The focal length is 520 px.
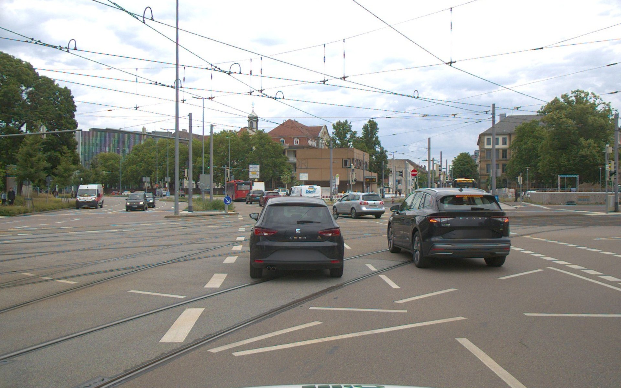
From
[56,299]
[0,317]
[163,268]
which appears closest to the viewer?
[0,317]

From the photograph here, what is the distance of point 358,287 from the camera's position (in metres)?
8.52

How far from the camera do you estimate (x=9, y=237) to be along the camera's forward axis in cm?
1773

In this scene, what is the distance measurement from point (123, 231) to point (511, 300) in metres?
16.9

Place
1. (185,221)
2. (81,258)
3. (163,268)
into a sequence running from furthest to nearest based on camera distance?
1. (185,221)
2. (81,258)
3. (163,268)

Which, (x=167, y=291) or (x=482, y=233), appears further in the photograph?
(x=482, y=233)

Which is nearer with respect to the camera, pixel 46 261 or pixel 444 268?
pixel 444 268

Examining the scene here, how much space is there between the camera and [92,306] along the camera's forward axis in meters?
7.13

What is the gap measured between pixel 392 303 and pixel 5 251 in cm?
1118

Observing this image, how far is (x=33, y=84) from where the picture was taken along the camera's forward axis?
78.5 meters

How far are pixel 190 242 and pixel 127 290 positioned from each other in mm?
7623

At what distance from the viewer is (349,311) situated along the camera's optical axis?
22.4 ft

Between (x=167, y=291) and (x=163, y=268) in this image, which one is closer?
(x=167, y=291)

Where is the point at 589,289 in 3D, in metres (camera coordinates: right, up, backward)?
(4.30, -1.47, -8.19)

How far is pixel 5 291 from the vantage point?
814 cm

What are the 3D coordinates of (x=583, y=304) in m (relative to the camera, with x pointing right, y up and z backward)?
(3.66, -1.48, -7.13)

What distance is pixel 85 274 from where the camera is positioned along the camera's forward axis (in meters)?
9.90

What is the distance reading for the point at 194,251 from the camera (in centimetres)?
1371

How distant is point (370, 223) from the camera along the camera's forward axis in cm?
2569

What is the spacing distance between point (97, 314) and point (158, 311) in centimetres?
74

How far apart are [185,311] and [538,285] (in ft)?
18.2

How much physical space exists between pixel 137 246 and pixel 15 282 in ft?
18.9

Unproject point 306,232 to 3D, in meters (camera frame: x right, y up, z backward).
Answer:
(-0.15, -0.66, -8.68)
